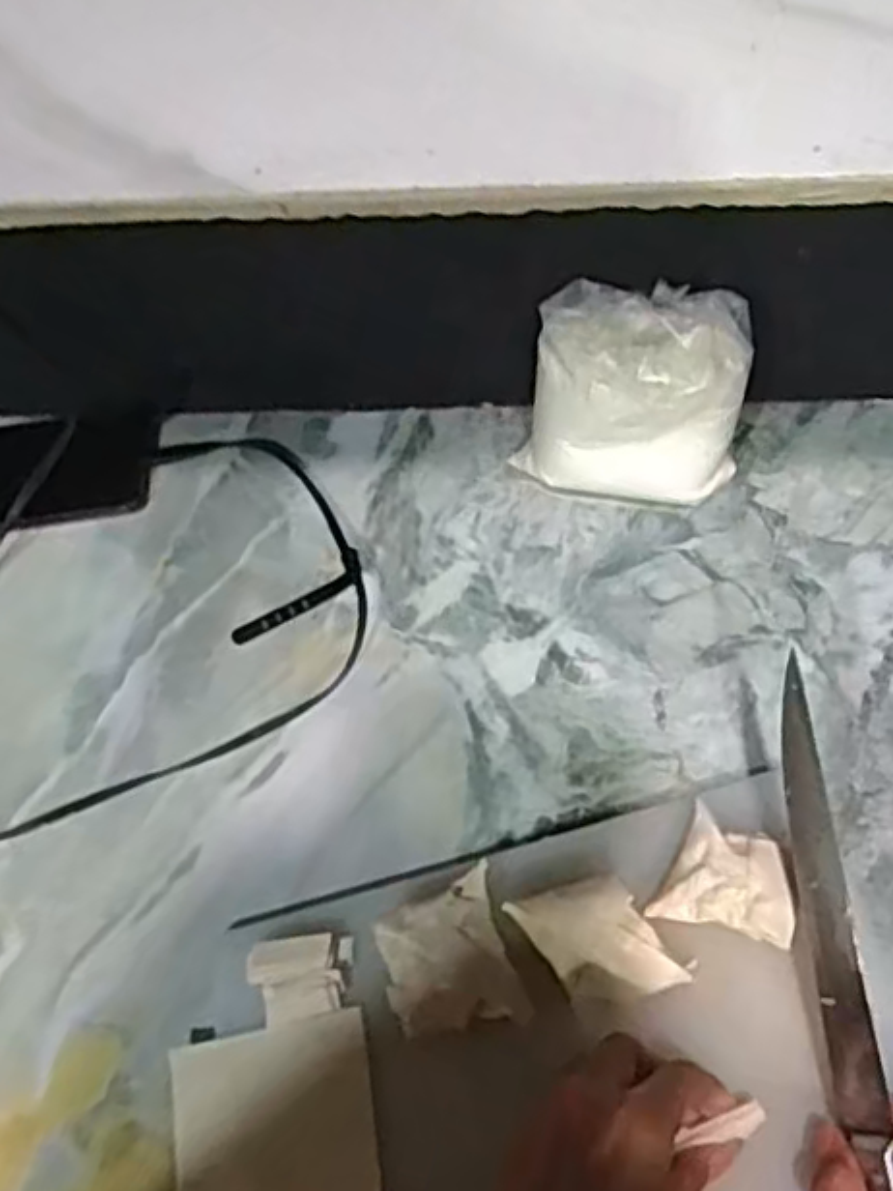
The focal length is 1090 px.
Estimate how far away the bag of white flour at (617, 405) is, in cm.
57.9
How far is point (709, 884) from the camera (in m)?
0.478
